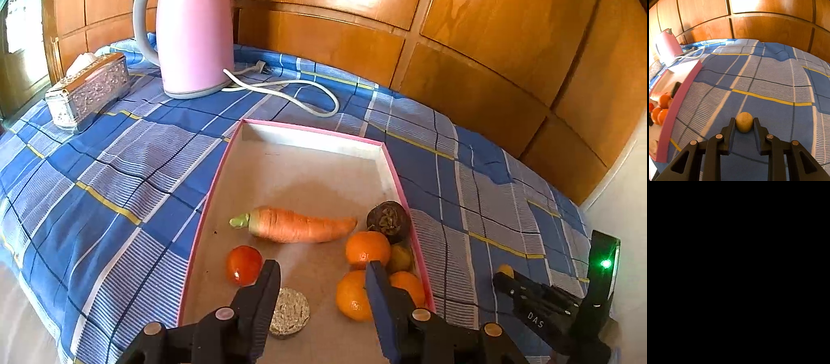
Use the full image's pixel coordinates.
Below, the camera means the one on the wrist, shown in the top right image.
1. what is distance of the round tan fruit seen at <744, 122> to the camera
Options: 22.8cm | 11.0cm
11.0cm
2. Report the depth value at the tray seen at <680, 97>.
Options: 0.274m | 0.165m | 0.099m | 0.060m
0.165m
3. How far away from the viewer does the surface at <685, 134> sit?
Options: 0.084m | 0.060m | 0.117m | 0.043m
0.117m
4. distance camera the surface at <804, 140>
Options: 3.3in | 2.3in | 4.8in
3.3in
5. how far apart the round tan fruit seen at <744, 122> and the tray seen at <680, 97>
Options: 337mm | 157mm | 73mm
157mm
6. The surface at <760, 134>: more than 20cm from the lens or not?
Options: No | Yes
No
